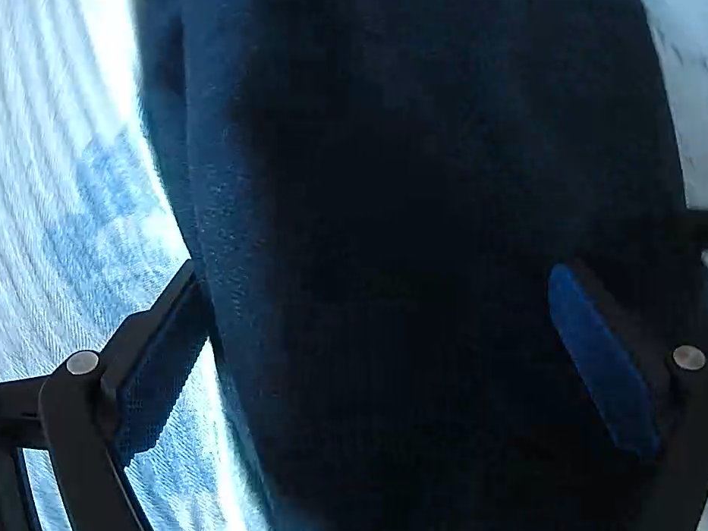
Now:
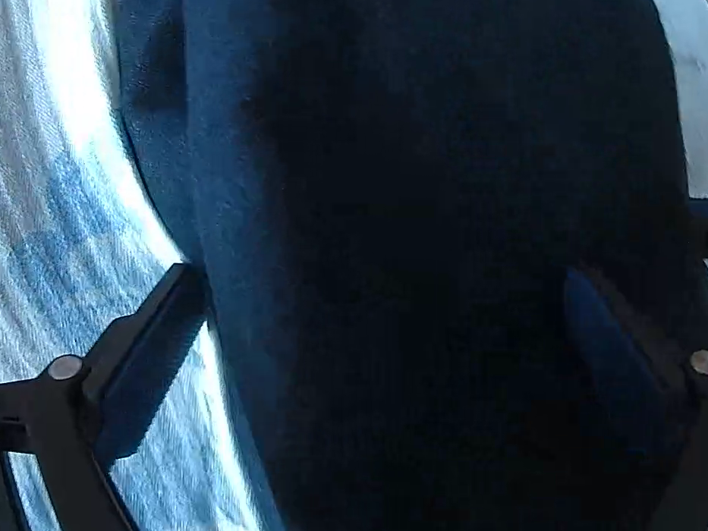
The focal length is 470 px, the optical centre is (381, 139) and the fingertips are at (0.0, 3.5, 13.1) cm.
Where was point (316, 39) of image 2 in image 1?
[307, 51]
